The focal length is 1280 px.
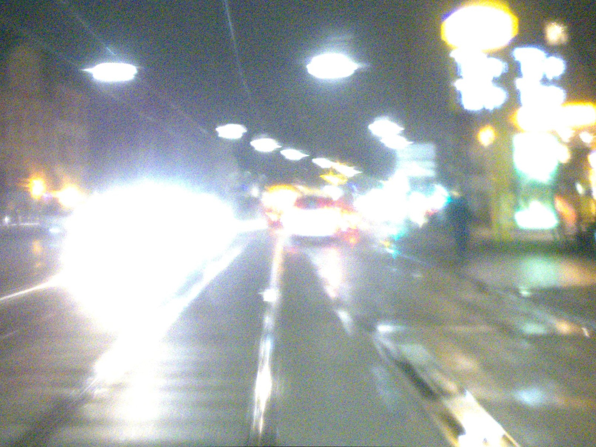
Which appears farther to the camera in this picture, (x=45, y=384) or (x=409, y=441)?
(x=45, y=384)

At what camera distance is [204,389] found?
35.0 ft

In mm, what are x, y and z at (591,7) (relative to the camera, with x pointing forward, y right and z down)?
(31160, 7167, -5242)

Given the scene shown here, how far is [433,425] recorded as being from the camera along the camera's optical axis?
29.7 feet

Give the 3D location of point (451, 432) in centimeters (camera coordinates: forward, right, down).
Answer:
(890, 107, 145)

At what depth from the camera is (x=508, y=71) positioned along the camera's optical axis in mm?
43937

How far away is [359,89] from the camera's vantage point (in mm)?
60993

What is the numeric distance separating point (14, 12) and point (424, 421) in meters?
27.5

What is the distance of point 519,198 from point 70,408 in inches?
1299

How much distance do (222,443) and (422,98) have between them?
5338cm

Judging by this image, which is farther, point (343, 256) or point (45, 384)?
point (343, 256)

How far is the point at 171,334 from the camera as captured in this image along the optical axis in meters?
14.7

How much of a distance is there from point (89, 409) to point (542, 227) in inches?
1160

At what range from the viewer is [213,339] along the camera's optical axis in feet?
48.3

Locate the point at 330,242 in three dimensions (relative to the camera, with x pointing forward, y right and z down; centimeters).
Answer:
(4994, 127, 73)

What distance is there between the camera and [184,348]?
13815mm

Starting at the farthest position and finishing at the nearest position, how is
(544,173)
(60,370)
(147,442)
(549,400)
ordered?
(544,173) > (60,370) > (549,400) > (147,442)

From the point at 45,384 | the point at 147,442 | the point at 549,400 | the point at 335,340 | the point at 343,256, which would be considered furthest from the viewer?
the point at 343,256

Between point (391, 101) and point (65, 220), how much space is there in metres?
19.1

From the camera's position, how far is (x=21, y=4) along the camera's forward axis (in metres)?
34.5

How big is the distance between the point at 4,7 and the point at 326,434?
27695 mm

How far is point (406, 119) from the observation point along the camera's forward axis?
2399 inches

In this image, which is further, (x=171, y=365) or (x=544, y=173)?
(x=544, y=173)
